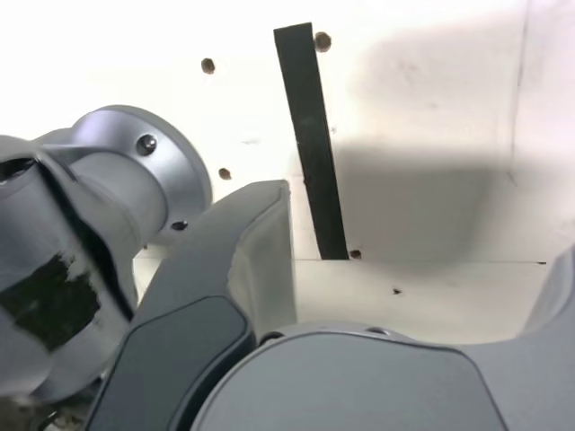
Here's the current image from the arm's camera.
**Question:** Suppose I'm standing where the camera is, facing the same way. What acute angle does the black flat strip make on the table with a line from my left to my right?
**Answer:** about 78°

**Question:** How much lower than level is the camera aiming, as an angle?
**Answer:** about 53°

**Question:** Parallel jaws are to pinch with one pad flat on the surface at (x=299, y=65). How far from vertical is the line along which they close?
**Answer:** about 0°

